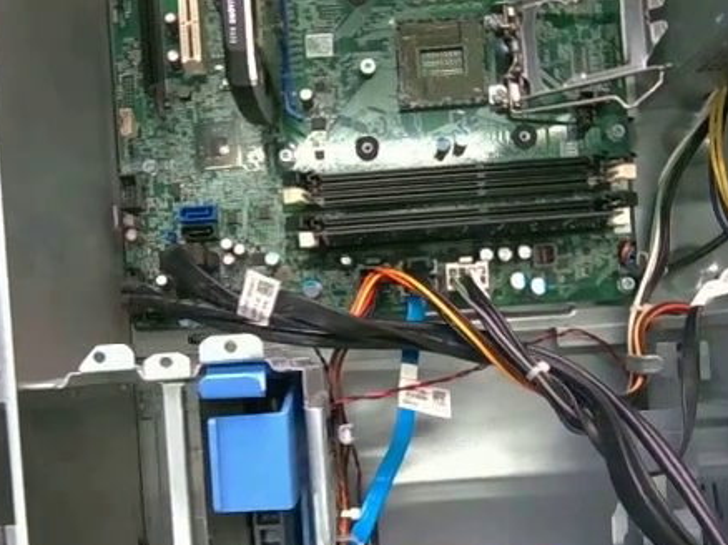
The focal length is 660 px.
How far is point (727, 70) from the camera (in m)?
0.28
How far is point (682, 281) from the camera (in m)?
0.32
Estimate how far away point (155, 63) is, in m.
0.31
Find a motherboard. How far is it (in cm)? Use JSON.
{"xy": [333, 117], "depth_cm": 31.8}
